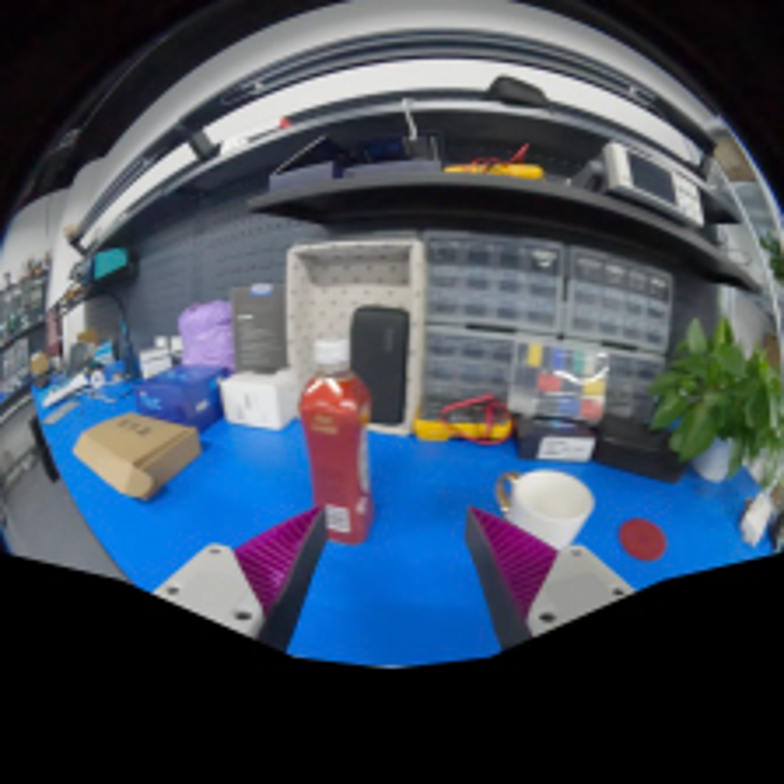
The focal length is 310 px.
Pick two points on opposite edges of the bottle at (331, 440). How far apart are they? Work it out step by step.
Actual size ≈ 5.1 cm
Edge pixels: (310, 441), (366, 440)
Apparent size = √((366 − 310)² + (441 − 440)²) = 56 px
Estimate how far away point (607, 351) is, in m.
0.480
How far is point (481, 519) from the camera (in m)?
0.131
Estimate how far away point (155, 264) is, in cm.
94.8
